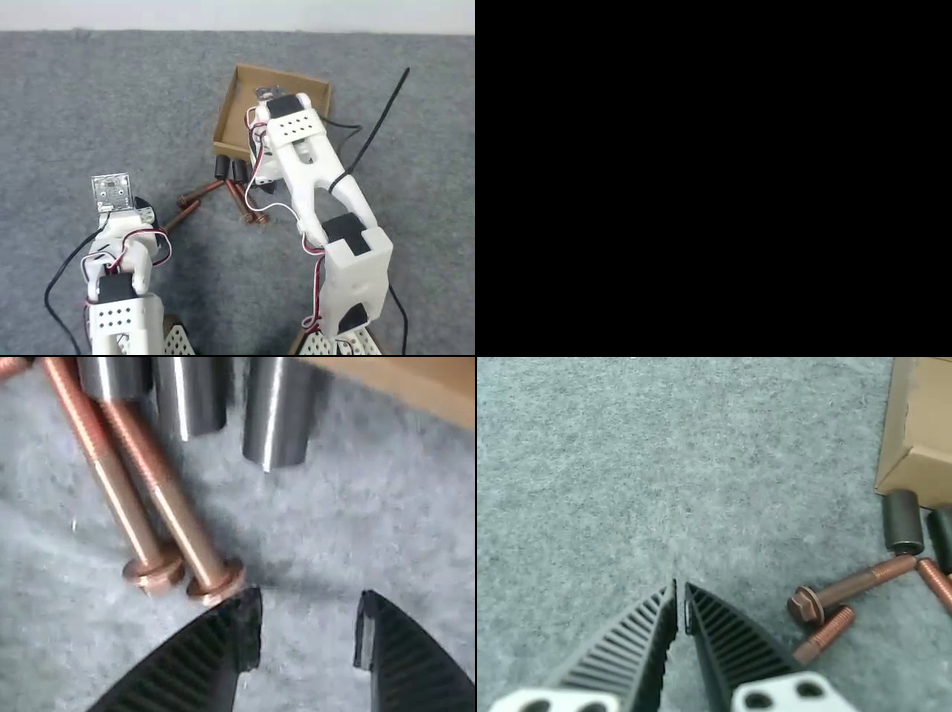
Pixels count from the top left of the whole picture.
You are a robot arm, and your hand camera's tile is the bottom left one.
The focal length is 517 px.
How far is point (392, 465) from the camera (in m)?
0.159
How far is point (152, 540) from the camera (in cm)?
16.3
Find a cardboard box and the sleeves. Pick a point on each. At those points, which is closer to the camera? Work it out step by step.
Cardboard box: pixel (392, 374), depth ≈ 10.2 cm
Sleeves: pixel (187, 362), depth ≈ 12.8 cm
Depths: 10.2 < 12.8
Closer to the camera: cardboard box
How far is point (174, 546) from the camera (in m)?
0.168
